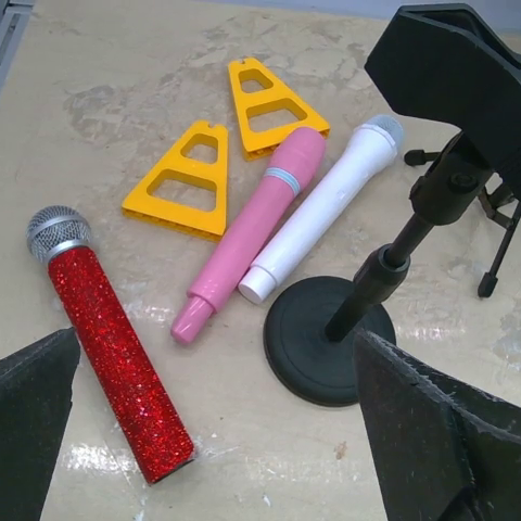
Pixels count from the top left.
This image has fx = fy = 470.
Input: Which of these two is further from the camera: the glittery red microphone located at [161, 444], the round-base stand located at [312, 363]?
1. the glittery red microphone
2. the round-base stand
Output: 2.
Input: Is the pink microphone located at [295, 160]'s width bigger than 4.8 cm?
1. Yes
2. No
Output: 2.
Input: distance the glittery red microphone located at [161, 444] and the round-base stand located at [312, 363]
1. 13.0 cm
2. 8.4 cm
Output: 1.
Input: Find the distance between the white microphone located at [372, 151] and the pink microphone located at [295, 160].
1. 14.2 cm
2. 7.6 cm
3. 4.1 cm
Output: 2.
